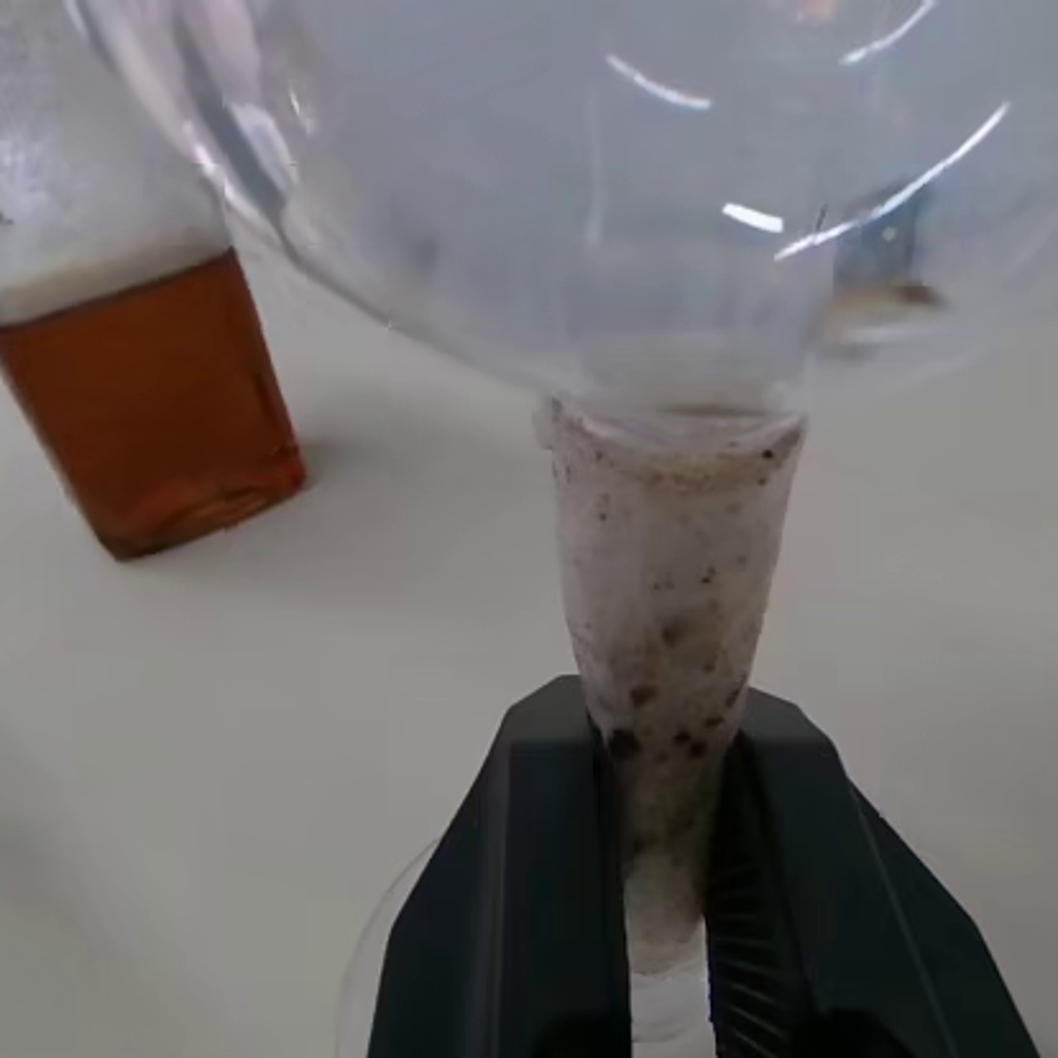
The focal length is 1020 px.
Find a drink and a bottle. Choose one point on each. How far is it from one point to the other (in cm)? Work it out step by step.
Drink: pixel (146, 389), depth: about 22.9 cm
Bottle: pixel (77, 236), depth: about 21.1 cm
Gap across the image: about 3.0 cm
Depth gap = 22.9 - 21.1 = 1.8 cm
Total distance = sqrt(gap across the image^2 + depth gap^2) = sqrt(3.0^2 + 1.8^2) = 3.5 cm
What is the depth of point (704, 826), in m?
0.08
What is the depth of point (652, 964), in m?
0.10
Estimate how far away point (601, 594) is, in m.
0.07
